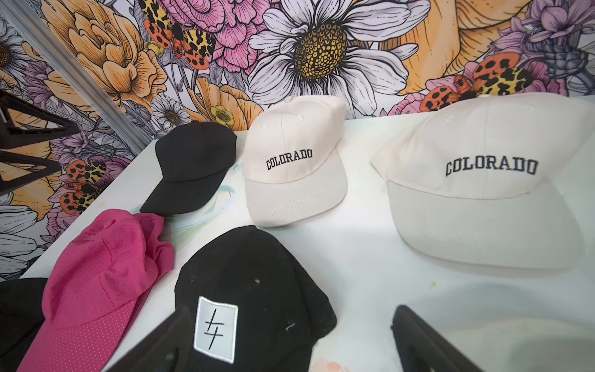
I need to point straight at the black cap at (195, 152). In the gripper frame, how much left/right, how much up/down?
Left 20.1 cm / down 3.1 cm.
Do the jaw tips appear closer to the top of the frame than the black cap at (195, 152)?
No.
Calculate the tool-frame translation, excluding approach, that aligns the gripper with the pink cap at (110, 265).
Left 25.2 cm / down 12.1 cm.
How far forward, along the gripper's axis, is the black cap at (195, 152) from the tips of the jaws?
35.1 cm.
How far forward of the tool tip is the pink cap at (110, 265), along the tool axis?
15.1 cm.
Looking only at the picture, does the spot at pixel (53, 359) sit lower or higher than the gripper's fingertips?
Lower.
